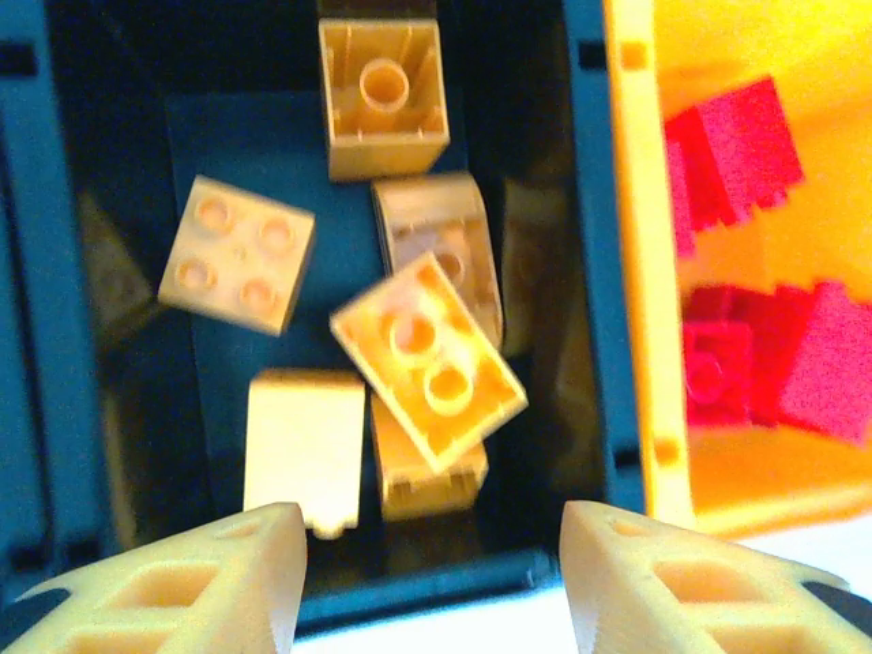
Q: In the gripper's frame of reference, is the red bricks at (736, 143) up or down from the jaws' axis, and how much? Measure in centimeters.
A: 5.1 cm up
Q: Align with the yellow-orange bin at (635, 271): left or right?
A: right
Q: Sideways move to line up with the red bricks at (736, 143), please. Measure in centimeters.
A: 10.1 cm to the right
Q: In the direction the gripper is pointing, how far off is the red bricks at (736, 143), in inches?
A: 4.5 in
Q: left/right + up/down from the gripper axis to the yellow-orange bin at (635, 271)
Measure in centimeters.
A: 4.5 cm to the right and 3.2 cm up
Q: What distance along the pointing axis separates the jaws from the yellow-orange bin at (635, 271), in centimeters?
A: 4.3 cm
